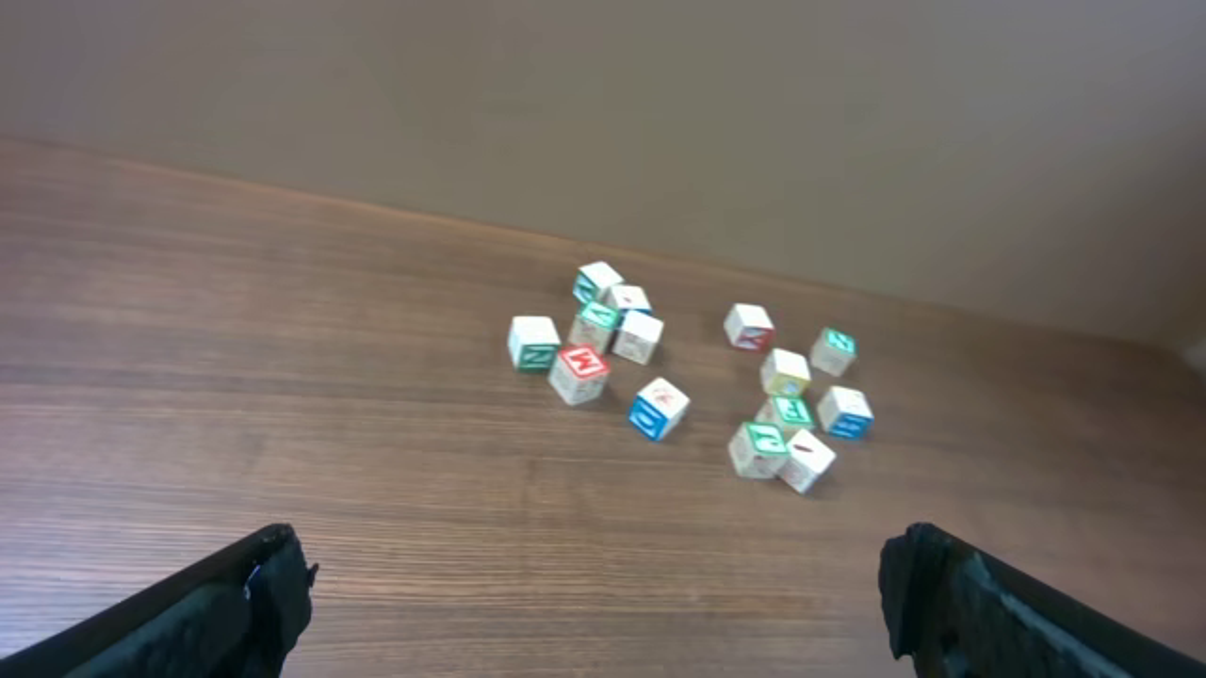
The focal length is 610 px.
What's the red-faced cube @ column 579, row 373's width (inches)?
Looks like 1.7 inches.
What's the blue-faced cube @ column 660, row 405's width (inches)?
Looks like 1.3 inches.
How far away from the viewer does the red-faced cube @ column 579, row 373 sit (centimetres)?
The camera is 44.4 centimetres from the red-faced cube @ column 579, row 373.
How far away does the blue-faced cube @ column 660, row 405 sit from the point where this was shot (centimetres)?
Approximately 44.4 centimetres.
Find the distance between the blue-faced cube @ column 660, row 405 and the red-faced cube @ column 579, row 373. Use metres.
It's about 0.063 metres.
